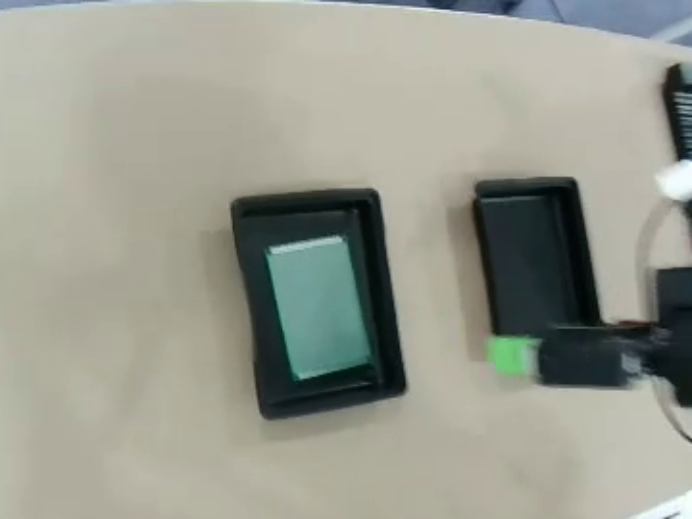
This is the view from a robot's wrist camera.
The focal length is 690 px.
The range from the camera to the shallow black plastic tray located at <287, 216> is 62cm.
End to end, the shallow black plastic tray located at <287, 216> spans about 19cm.
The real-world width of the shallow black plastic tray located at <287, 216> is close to 13cm.
